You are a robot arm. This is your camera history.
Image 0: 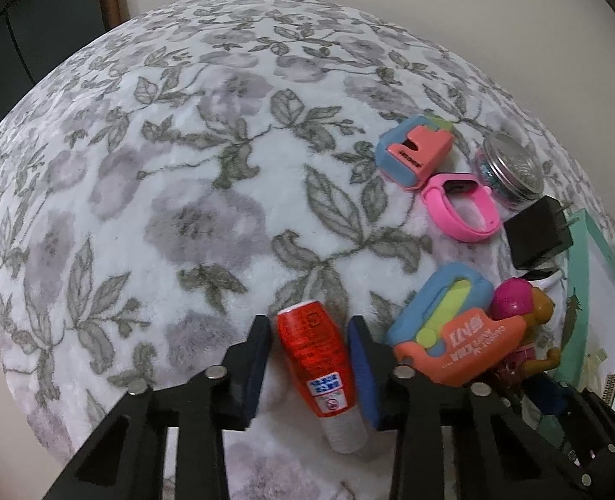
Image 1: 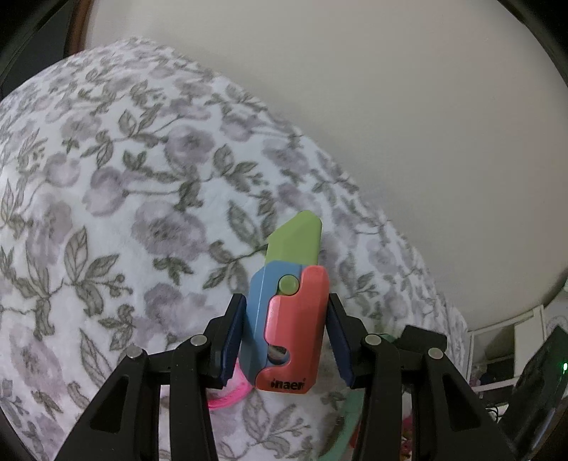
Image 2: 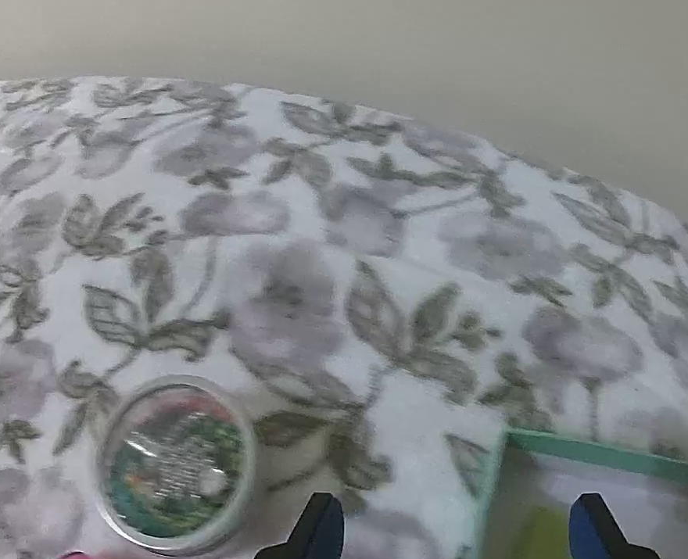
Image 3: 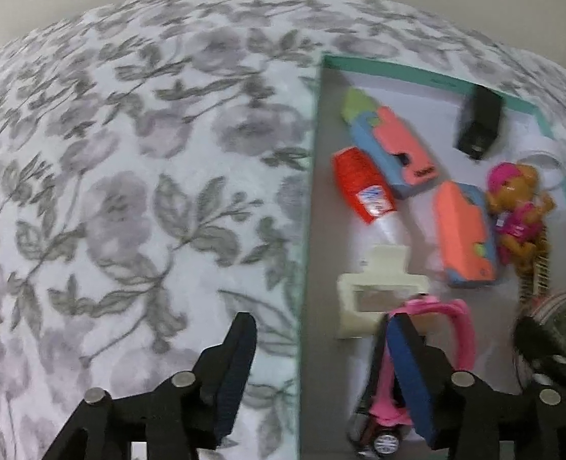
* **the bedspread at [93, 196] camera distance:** 8.4 inches.
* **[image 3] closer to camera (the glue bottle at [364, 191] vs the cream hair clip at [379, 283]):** The cream hair clip.
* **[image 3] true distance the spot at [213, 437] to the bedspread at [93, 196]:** 8.4 inches.
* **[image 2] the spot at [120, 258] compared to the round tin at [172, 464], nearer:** The round tin at [172, 464].
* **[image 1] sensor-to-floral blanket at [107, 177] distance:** 6.4 inches.
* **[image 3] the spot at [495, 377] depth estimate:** 5.9 inches.
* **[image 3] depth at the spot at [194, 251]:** 7.6 inches.
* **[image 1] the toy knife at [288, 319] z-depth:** 3.9 inches.
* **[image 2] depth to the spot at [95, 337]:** 9.1 inches.
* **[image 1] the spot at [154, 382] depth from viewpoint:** 2.4 inches.
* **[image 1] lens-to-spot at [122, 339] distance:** 4.9 inches.
